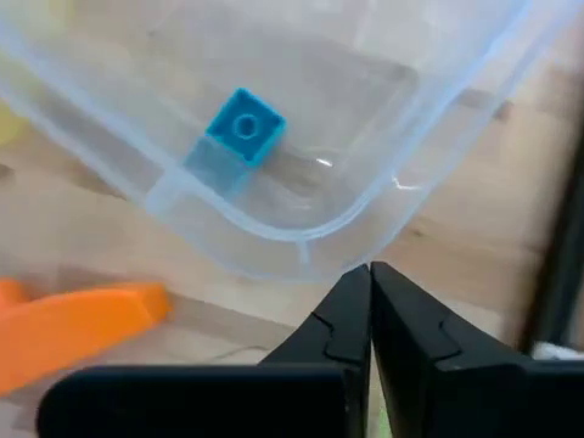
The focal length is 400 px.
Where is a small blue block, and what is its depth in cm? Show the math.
Pixel: (247, 127)
Edges: (223, 108), (273, 145)
Size in the image = sqrt((273 - 223)^2 + (145 - 108)^2) = 62 px
Physical size: about 3.3 cm
Distance = focal length * physical size / size in the image = 400 * 3.3 / 62 = 21.3 cm
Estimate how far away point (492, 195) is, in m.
0.25
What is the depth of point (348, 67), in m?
0.25
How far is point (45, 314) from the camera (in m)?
0.20
